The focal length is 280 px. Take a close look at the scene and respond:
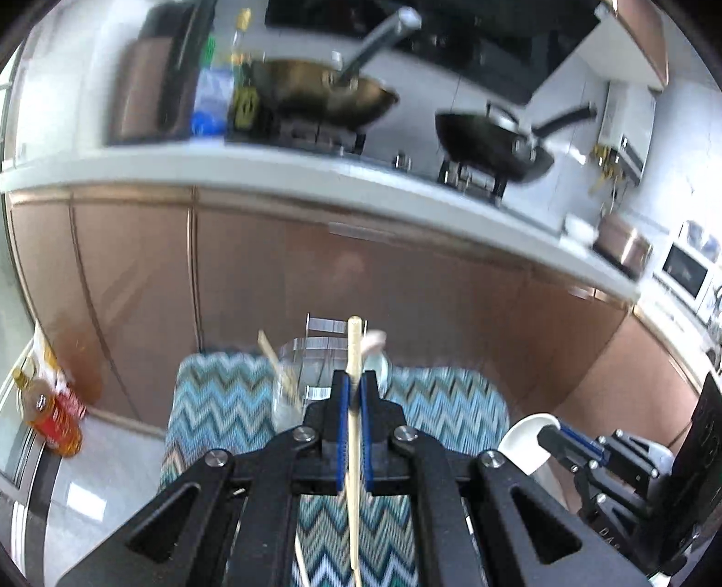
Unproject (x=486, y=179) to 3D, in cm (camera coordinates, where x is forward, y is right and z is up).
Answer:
(66.5, 33.7, 30.8)

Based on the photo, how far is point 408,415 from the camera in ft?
1.504

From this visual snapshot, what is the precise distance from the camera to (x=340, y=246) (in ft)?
1.274

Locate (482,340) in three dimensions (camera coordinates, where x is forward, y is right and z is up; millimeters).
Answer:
(546, 253, -95)

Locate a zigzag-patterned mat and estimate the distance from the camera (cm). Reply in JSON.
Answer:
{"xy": [221, 408], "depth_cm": 36.9}

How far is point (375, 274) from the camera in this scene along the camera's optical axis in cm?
42.2

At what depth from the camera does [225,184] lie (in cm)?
31.0

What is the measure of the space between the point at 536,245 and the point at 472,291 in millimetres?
146

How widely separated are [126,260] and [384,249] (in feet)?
1.361

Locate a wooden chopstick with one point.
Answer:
[353, 445]

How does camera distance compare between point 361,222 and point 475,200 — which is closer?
point 361,222

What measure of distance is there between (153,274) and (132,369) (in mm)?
289

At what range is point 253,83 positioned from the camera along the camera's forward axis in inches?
16.71

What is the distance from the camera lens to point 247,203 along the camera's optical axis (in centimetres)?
33.4

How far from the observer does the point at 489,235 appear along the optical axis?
1.318 ft

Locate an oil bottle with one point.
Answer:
(50,418)

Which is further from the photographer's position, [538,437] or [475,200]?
[475,200]

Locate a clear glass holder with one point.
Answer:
(308,362)

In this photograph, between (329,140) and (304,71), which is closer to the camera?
(304,71)

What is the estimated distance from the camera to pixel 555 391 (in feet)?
2.565

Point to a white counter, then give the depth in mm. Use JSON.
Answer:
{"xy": [313, 178], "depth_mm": 326}

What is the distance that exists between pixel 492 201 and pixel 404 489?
2.205 ft
